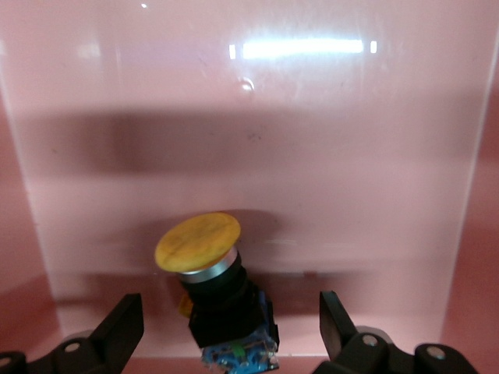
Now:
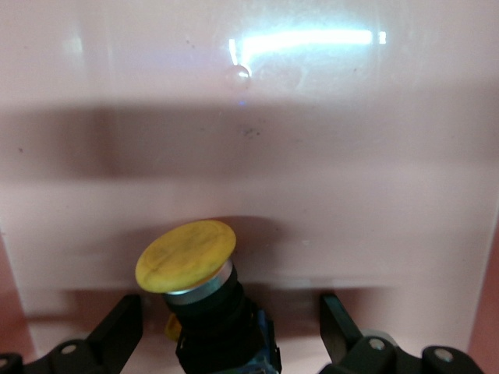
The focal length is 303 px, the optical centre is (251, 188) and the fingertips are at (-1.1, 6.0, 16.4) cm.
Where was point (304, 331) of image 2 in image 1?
[299, 311]
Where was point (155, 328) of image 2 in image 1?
[168, 308]
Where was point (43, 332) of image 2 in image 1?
[69, 313]
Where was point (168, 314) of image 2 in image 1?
[181, 293]
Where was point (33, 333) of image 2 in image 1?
[60, 315]
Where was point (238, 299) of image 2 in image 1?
[241, 280]
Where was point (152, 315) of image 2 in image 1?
[166, 297]
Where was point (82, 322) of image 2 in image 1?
[102, 305]
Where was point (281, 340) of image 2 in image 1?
[278, 318]
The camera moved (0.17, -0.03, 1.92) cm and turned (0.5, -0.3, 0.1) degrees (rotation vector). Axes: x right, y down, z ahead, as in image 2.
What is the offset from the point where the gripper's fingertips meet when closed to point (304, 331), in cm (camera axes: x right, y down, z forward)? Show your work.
Match in image 1: (299, 311)
Lens distortion: small
Corrected for the turn = (299, 311) rotated by (-0.5, 0.3, -0.1) degrees = (301, 314)
Parallax in y = 314 − 331 = -17 px
Pixels from centre = 314 − 188 = 126 px
Depth = (focal length × move down − pixels from centre × move ahead) / parallax = (303 × (-0.03) − 126 × 1.92) / (-17) = (-9.09 − 241.92) / (-17) = -251.01 / (-17) = 14.8 cm
Right of the camera = (x − centre x) × depth / focal length = (304 − 251) × 14.8 / 303 = 2.6 cm
Down from the camera = (y − centre y) × depth / focal length = (331 − 188) × 14.8 / 303 = 7.0 cm
From the fingertips = (right, down, depth) − fingertips = (2.6, 7.0, 14.8) − (-1.1, 6.0, 16.4) = (3.7, 1.0, -1.6) cm
Is that point where the fingertips would close? maybe
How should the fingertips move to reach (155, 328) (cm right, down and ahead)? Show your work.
Match in image 1: (168, 308)
Lens distortion: small
Corrected for the turn = (168, 308) rotated by (-0.5, 0.3, -0.1) degrees = (170, 311)
Parallax in y = 311 − 328 = -17 px
Pixels from centre = 311 − 188 = 123 px
Depth = (focal length × move down − pixels from centre × move ahead) / parallax = (303 × (-0.03) − 123 × 1.92) / (-17) = (-9.09 − 236.16) / (-17) = -245.25 / (-17) = 14.4 cm
Right of the camera = (x − centre x) × depth / focal length = (155 − 251) × 14.4 / 303 = -4.6 cm
Down from the camera = (y − centre y) × depth / focal length = (328 − 188) × 14.4 / 303 = 6.7 cm
From the fingertips = (right, down, depth) − fingertips = (-4.6, 6.7, 14.4) − (-1.1, 6.0, 16.4) = (-3.5, 0.7, -2.0) cm
Is that point where the fingertips would close? maybe
